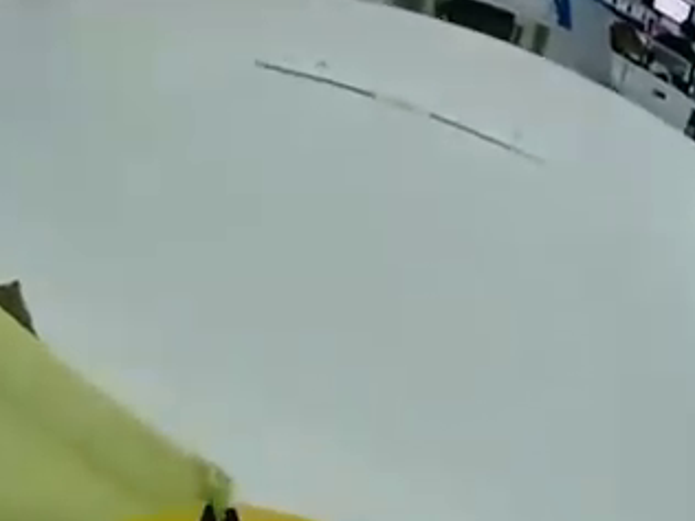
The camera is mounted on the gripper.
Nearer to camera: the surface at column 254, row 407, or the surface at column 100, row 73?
surface at column 254, row 407

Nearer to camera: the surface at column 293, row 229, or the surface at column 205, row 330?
surface at column 205, row 330

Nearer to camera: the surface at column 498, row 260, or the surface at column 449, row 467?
surface at column 449, row 467

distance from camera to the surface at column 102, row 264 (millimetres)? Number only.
188

